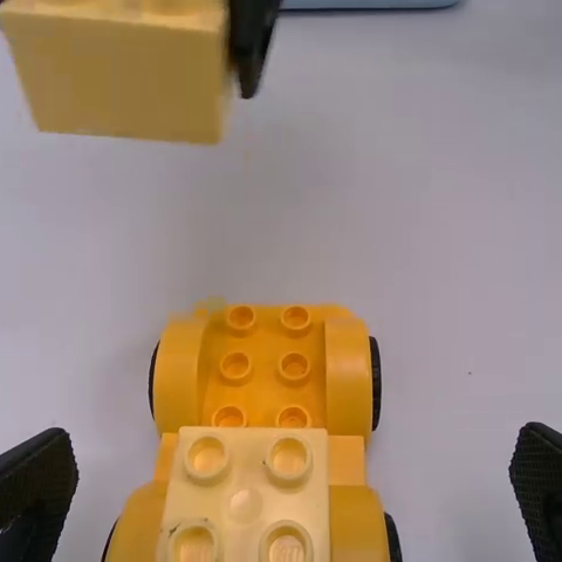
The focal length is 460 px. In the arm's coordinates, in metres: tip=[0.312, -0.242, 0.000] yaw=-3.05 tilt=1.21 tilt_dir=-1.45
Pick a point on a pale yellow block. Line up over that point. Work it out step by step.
Pale yellow block: pixel (248, 498)
Where the gripper would land: (294, 451)
Offset right in the image ≈ -0.009 m
Offset up in the image ≈ -0.010 m
Image right, in the arm's axes = (cos(yaw), sin(yaw)) = (cos(-3.05), sin(-3.05)) = (-0.996, -0.091)
Image up, in the arm's axes = (-sin(yaw), cos(yaw)) = (0.091, -0.996)
Move = offset right × image right + offset up × image up = -0.009 × (-0.996, -0.091) + (-0.010) × (0.091, -0.996) = (0.008, 0.011) m
Target = tip + move = (0.312, -0.242) + (0.008, 0.011) = (0.320, -0.231) m
Length of the move = √(0.008² + 0.011²) = 0.014 m
Lined up already (within 0.02 m)? 0.014 < 0.02, so yes
